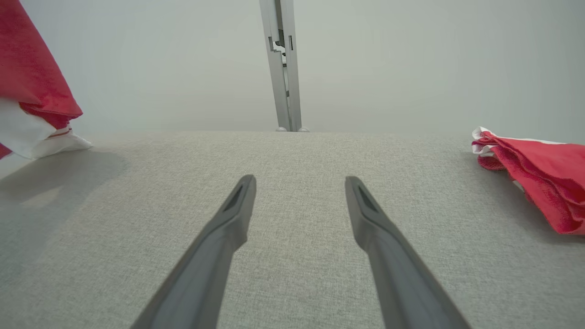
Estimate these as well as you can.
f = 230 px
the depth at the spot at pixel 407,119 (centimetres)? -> Approximately 64.7cm.
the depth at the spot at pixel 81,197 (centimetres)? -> Approximately 30.2cm.
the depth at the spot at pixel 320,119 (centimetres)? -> Approximately 70.3cm.
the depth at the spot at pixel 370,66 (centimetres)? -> Approximately 59.3cm.
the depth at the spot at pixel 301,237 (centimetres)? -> Approximately 21.2cm.
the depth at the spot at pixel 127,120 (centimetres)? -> Approximately 82.8cm.
